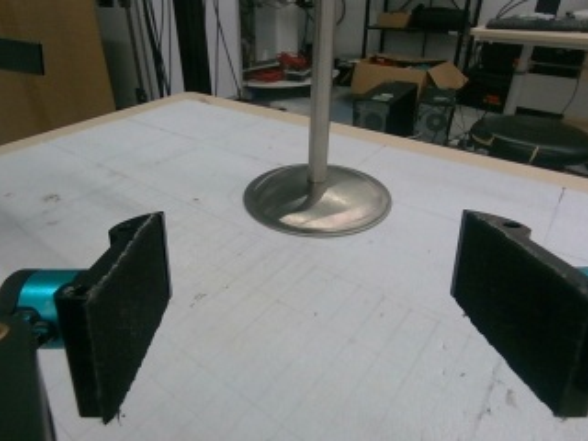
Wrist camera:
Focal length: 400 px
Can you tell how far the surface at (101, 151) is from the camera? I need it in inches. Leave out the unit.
20.2
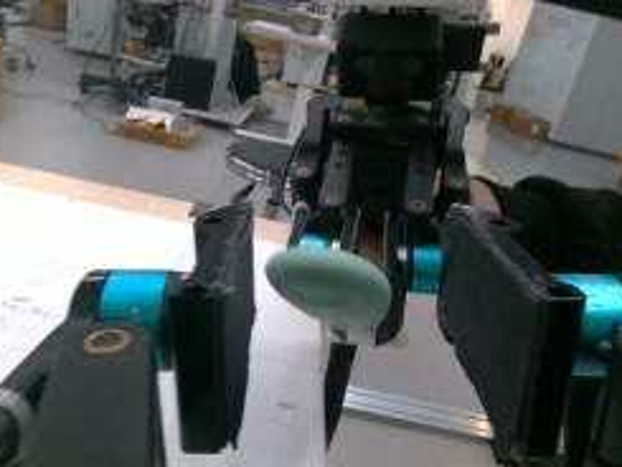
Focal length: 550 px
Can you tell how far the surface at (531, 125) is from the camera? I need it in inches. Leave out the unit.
228.8
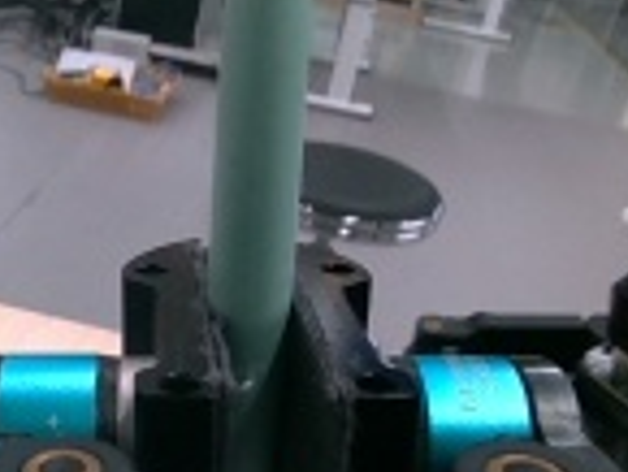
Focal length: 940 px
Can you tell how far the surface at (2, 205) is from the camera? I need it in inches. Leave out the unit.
86.8
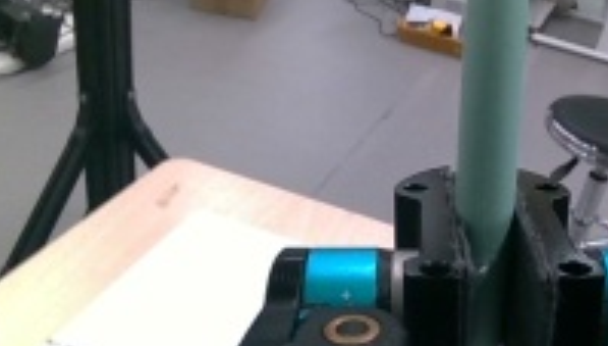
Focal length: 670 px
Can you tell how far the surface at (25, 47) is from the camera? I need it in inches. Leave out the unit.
90.3
